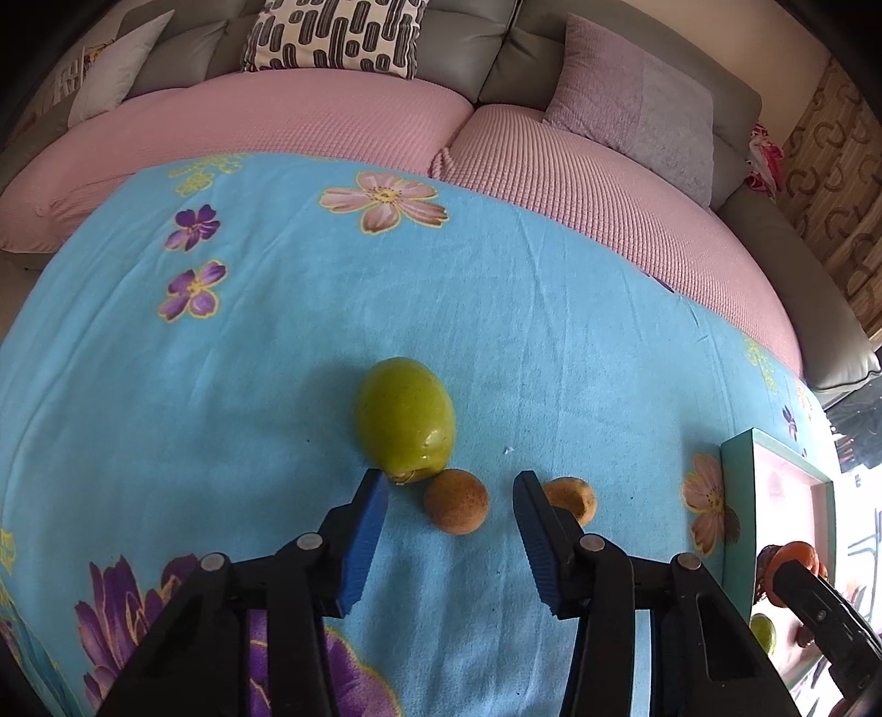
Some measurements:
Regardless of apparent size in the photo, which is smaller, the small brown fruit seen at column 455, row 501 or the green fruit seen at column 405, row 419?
the small brown fruit
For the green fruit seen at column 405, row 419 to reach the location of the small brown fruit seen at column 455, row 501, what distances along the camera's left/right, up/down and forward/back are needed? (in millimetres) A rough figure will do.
17 millimeters to the right, 31 millimeters down and 2 millimeters forward
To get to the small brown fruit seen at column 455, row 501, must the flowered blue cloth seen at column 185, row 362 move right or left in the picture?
right
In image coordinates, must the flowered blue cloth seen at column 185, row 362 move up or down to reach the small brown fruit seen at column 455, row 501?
down
